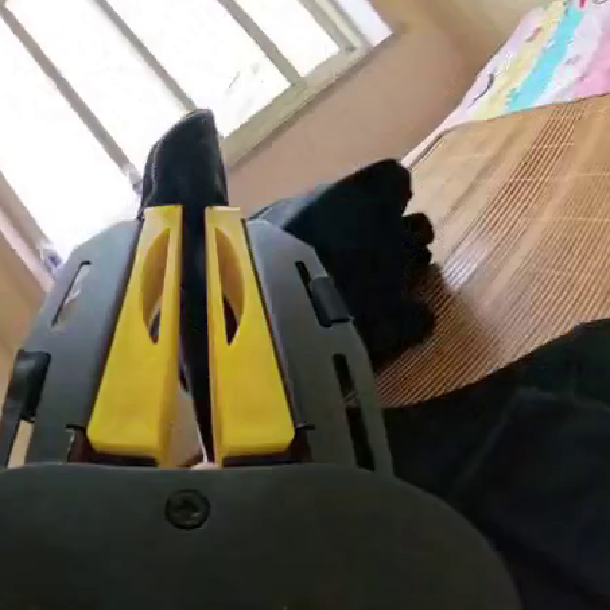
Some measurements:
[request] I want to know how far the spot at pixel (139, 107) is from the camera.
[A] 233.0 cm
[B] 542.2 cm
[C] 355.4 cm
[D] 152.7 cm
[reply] [D]
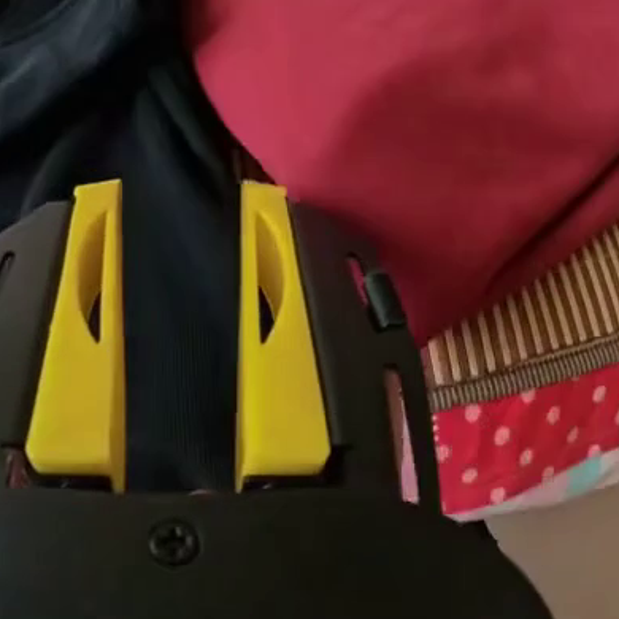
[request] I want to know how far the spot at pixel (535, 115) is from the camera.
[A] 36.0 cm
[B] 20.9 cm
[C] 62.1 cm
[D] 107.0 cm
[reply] [B]
